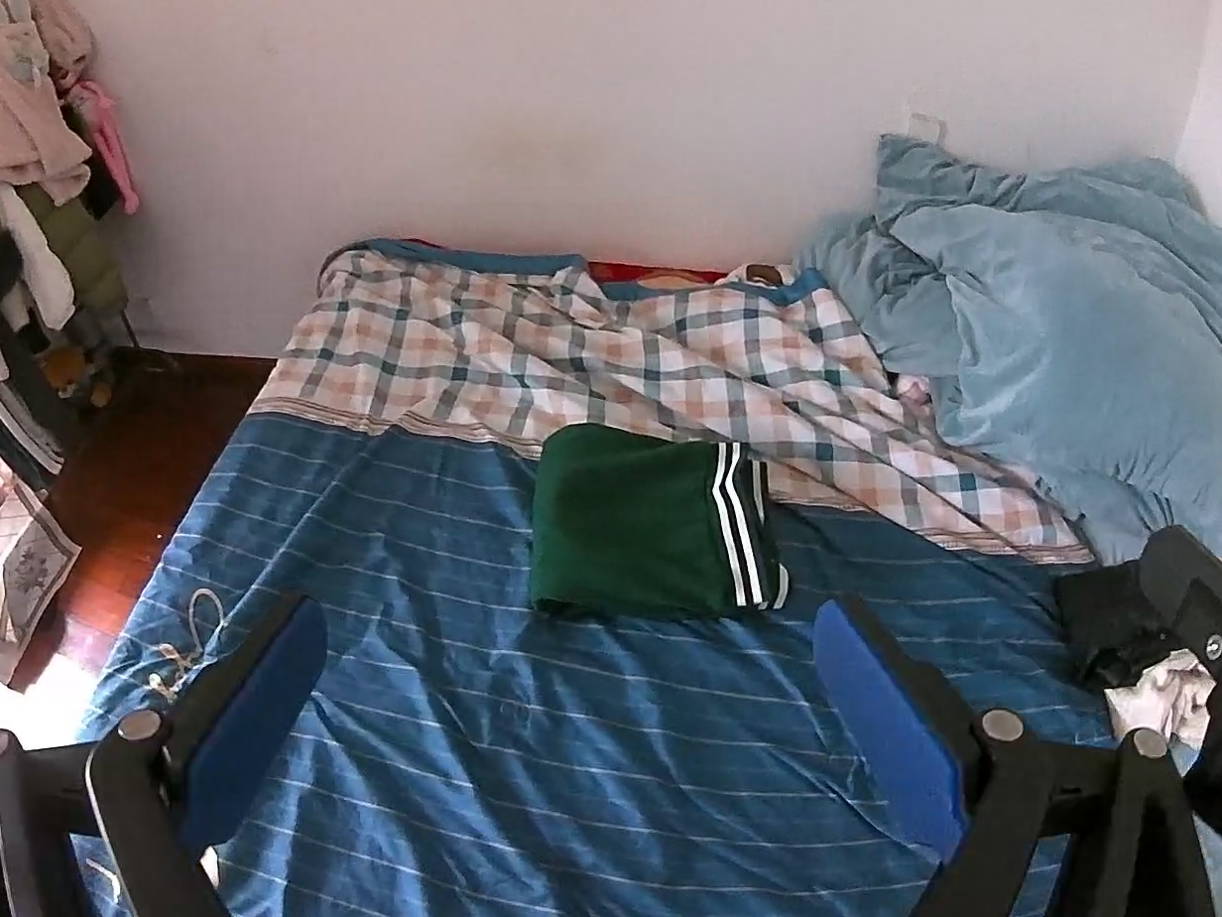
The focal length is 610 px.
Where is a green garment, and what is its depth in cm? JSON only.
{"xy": [642, 527], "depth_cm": 77.1}
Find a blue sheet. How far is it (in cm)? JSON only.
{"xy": [510, 819], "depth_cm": 54.2}
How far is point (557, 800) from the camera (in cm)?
56.0
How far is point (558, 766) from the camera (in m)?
0.593
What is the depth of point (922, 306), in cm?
87.9
